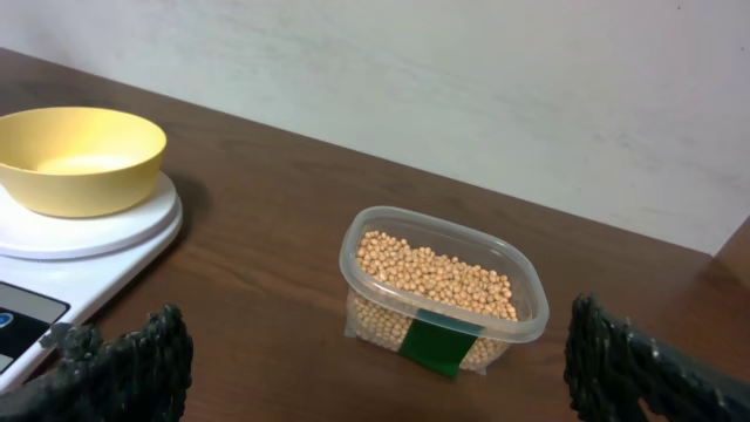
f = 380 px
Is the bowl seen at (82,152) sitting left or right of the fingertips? left
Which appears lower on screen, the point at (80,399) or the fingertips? In the picture, the point at (80,399) appears lower than the fingertips.
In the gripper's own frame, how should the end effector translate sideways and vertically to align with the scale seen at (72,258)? Go 0.212 m to the left and 0.071 m down.
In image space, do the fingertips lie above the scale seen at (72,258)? No.
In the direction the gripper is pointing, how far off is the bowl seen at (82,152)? Approximately 0.245 m.
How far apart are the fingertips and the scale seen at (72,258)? 0.271 m, roughly.
